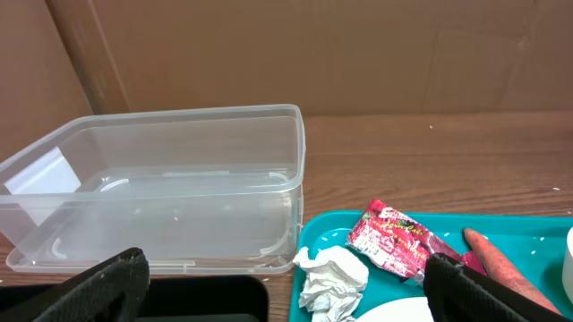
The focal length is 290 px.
1. how far in front of the tool tip is the crinkled red snack wrapper, along the approach
A. 83 mm
B. 148 mm
C. 265 mm
B. 148 mm
2. Left or right: where is the crinkled red snack wrapper relative to the jaws?
A. left
B. right
B. right
